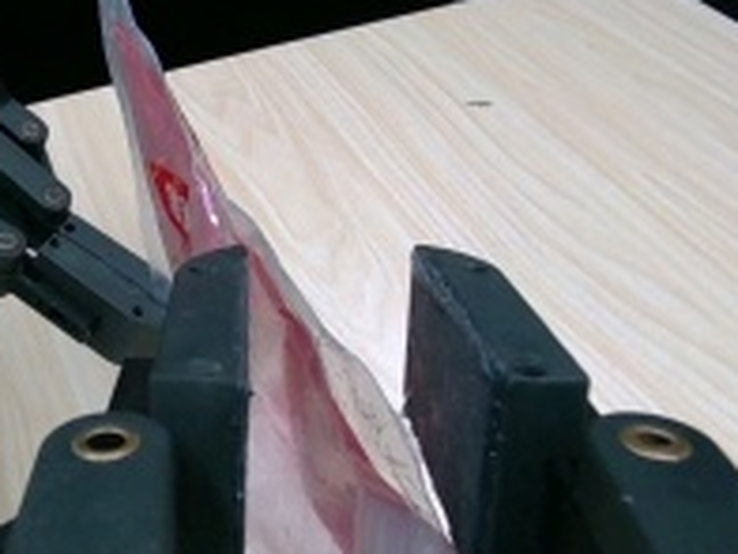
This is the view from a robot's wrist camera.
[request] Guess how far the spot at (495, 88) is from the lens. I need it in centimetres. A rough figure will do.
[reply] 51
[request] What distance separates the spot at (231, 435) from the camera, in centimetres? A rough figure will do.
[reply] 7
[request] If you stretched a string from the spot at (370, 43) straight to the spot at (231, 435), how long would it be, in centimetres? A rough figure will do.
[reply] 49
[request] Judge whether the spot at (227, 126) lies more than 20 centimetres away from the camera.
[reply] yes
